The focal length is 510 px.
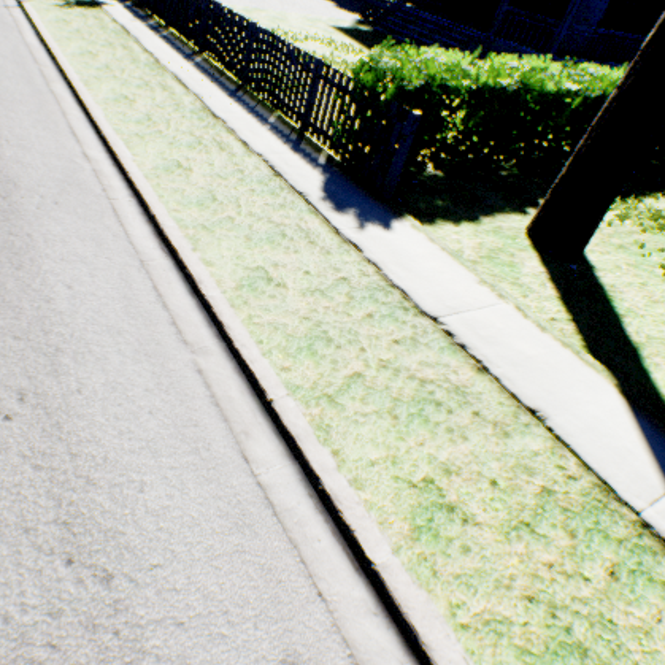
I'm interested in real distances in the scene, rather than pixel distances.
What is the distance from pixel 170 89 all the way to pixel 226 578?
8726mm

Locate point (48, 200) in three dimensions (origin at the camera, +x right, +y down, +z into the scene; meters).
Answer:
(-3.27, -1.51, 5.38)

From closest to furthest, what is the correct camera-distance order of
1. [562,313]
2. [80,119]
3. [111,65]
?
[562,313] → [80,119] → [111,65]

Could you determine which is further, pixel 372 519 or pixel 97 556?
pixel 372 519

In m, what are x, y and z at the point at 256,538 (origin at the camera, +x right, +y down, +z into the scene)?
(-0.49, 1.27, 3.26)

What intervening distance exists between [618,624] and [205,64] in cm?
1163

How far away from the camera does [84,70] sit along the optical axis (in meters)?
8.62

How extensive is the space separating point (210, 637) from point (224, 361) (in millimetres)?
2061

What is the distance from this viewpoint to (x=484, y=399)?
15.3ft

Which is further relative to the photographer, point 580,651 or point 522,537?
point 522,537

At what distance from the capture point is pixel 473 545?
11.7 ft

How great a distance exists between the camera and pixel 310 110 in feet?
28.3

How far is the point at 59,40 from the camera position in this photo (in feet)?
31.7

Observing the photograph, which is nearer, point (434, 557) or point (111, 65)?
point (434, 557)

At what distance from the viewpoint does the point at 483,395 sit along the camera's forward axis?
15.4 feet

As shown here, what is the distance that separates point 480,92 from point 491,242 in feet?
8.34

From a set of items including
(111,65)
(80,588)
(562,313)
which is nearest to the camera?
(80,588)

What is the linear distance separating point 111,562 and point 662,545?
12.2 feet

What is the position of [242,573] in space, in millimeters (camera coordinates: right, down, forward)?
(-548, 1405, 3076)

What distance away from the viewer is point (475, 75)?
7711mm

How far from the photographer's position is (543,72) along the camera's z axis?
9516mm

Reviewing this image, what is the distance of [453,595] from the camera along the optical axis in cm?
325

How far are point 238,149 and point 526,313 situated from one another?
4.66 meters
